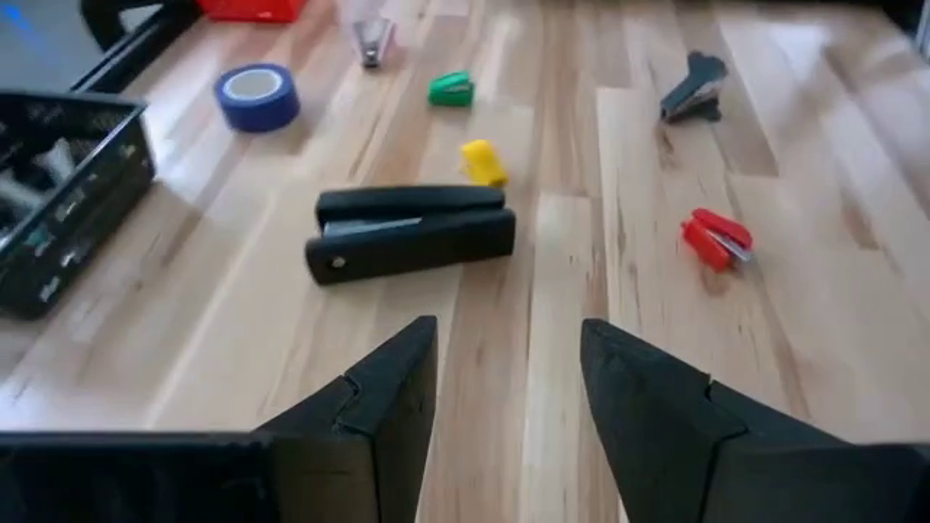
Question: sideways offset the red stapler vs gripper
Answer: 0.144 metres right

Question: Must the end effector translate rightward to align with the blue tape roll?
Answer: no

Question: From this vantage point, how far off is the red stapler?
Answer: 0.289 metres

